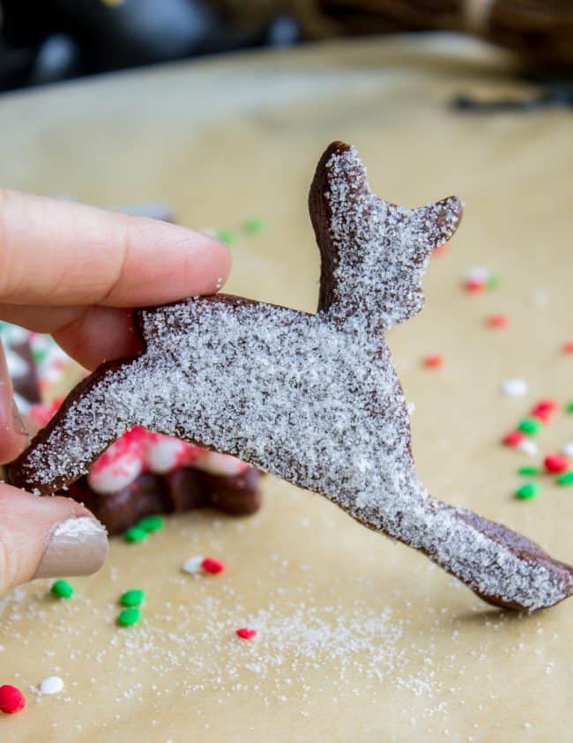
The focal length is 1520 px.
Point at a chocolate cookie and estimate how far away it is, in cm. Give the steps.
Pixel: (305, 389)
Endpoints: (137, 323), (569, 569)
Size in pixels = √((569 − 137)² + (569 − 323)²) = 497 px
Physical size ≈ 7.4 cm
Distance = focal length × physical size ÷ size in pixels = 1520 × 7.4 ÷ 497 = 22.6 cm
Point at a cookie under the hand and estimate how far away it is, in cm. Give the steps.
Pixel: (171, 496)
Endpoints: (69, 494), (259, 487)
Size in pixels = √((259 − 69)² + (494 − 487)²) = 190 px
Physical size ≈ 3.5 cm
Distance = focal length × physical size ÷ size in pixels = 1520 × 3.5 ÷ 190 = 28.0 cm
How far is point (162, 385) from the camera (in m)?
0.225
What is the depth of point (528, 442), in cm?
29.9
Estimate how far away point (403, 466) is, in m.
0.231
